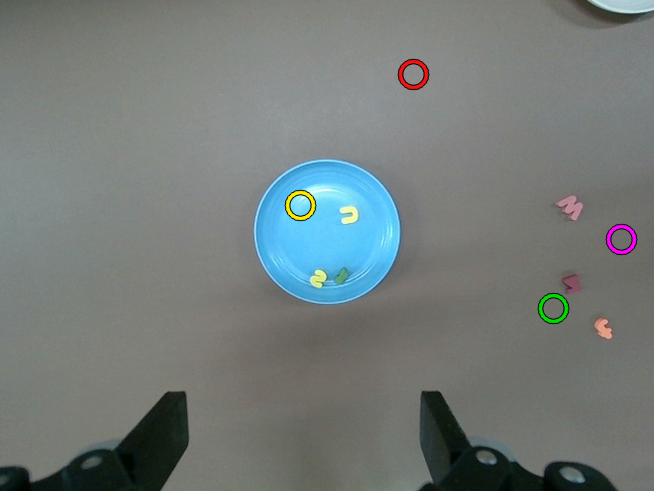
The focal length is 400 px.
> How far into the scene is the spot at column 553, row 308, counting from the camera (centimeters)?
57.7 centimetres
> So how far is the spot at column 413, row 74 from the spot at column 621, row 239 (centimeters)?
37.5 centimetres
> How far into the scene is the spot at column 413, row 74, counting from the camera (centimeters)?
52.8 centimetres
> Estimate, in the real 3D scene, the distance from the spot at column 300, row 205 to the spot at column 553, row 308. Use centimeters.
39.8 centimetres
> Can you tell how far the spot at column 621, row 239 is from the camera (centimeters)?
55.9 centimetres
